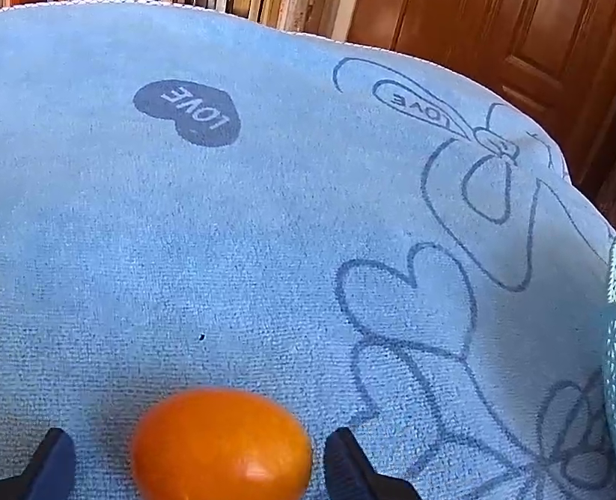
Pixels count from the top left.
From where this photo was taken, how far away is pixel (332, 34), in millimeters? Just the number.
1167

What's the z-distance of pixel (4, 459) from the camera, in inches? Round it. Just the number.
4

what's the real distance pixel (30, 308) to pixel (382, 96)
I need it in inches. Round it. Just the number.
12

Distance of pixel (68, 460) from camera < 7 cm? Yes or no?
no

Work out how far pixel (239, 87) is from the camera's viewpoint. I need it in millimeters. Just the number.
296

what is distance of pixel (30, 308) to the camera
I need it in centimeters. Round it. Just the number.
13

